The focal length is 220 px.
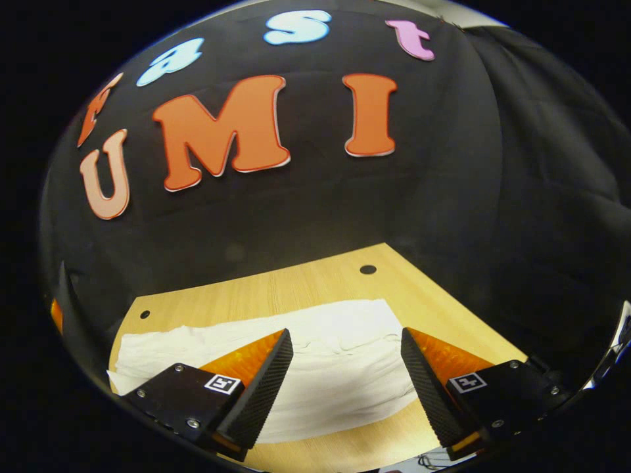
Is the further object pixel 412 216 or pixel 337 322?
pixel 412 216

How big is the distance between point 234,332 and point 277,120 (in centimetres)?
61.1

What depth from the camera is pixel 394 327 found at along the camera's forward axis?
1.330 feet

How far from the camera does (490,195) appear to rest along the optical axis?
1.821 feet

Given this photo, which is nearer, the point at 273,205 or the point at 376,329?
the point at 376,329

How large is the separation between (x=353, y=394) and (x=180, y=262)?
0.636 metres

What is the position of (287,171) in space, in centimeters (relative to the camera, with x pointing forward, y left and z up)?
(54.4, 7.9, 20.0)

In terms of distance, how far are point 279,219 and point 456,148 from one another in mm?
704

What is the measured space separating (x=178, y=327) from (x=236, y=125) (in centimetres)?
64.3

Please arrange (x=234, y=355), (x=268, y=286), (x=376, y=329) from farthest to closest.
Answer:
(x=268, y=286)
(x=376, y=329)
(x=234, y=355)

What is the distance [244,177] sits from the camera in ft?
1.694

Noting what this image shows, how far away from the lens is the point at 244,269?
0.677 metres

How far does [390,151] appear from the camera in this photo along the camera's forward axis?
58.5 centimetres

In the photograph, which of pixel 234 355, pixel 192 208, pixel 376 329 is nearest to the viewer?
pixel 234 355

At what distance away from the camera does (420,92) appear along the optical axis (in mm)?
475

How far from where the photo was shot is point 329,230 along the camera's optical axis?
2.278 ft

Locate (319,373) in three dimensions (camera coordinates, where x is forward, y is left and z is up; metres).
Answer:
(0.318, 0.002, -0.292)

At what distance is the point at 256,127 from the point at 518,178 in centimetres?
82.2

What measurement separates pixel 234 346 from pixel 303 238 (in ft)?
1.396

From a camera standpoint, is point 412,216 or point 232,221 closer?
point 232,221

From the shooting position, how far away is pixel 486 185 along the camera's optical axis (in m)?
0.553

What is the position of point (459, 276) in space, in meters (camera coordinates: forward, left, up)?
(0.755, -0.631, -0.199)

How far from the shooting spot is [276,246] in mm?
669
